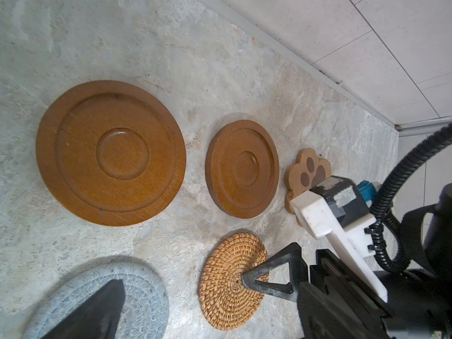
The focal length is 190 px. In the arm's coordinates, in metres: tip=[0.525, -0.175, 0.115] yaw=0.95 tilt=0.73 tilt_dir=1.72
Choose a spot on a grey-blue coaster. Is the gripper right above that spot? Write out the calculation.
Grey-blue coaster: pixel (144, 313)
Spot straight below the gripper: (150, 239)
Error right in the image ≈ -0.006 m
Error up in the image ≈ -0.061 m
Image right, in the arm's axes = (cos(yaw), sin(yaw)) = (cos(0.95), sin(0.95)) = (0.582, 0.813)
Image up, in the arm's axes = (-sin(yaw), cos(yaw)) = (-0.813, 0.582)
Move = error right * image right + error up * image up = -0.006 * (0.582, 0.813) + (-0.061) * (-0.813, 0.582) = (0.046, -0.040) m
Goal = tip + move = (0.525, -0.175) + (0.046, -0.040) = (0.571, -0.215) m
Distance to move = sqrt(0.046^2 + (-0.040)^2) = 0.061 m
Lined up (within 0.02 m)? 0.061 >= 0.02, so no
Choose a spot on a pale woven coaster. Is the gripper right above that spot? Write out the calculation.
Pale woven coaster: pixel (229, 302)
Spot straight below the gripper: (150, 239)
Error right in the image ≈ 0.092 m
Error up in the image ≈ -0.083 m
Image right, in the arm's axes = (cos(yaw), sin(yaw)) = (cos(0.95), sin(0.95)) = (0.582, 0.813)
Image up, in the arm's axes = (-sin(yaw), cos(yaw)) = (-0.813, 0.582)
Move = error right * image right + error up * image up = 0.092 * (0.582, 0.813) + (-0.083) * (-0.813, 0.582) = (0.121, 0.026) m
Goal = tip + move = (0.525, -0.175) + (0.121, 0.026) = (0.646, -0.149) m
Distance to move = sqrt(0.121^2 + 0.026^2) = 0.124 m
Lined up (within 0.02 m)? 0.124 >= 0.02, so no
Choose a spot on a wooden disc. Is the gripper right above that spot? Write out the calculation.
Wooden disc: pixel (110, 145)
Spot straight below the gripper: (150, 239)
Error right in the image ≈ -0.034 m
Error up in the image ≈ 0.079 m
Image right, in the arm's axes = (cos(yaw), sin(yaw)) = (cos(0.95), sin(0.95)) = (0.582, 0.813)
Image up, in the arm's axes = (-sin(yaw), cos(yaw)) = (-0.813, 0.582)
Move = error right * image right + error up * image up = -0.034 * (0.582, 0.813) + 0.079 * (-0.813, 0.582) = (-0.084, 0.018) m
Goal = tip + move = (0.525, -0.175) + (-0.084, 0.018) = (0.441, -0.157) m
Distance to move = sqrt((-0.084)^2 + 0.018^2) = 0.086 m
Lined up (within 0.02 m)? 0.086 >= 0.02, so no
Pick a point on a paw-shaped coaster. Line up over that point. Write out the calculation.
Paw-shaped coaster: pixel (310, 170)
Spot straight below the gripper: (150, 239)
Error right in the image ≈ 0.249 m
Error up in the image ≈ 0.068 m
Image right, in the arm's axes = (cos(yaw), sin(yaw)) = (cos(0.95), sin(0.95)) = (0.582, 0.813)
Image up, in the arm's axes = (-sin(yaw), cos(yaw)) = (-0.813, 0.582)
Move = error right * image right + error up * image up = 0.249 * (0.582, 0.813) + 0.068 * (-0.813, 0.582) = (0.090, 0.242) m
Goal = tip + move = (0.525, -0.175) + (0.090, 0.242) = (0.615, 0.067) m
Distance to move = sqrt(0.090^2 + 0.242^2) = 0.258 m
Lined up already (within 0.02 m)? 0.258 >= 0.02, so no
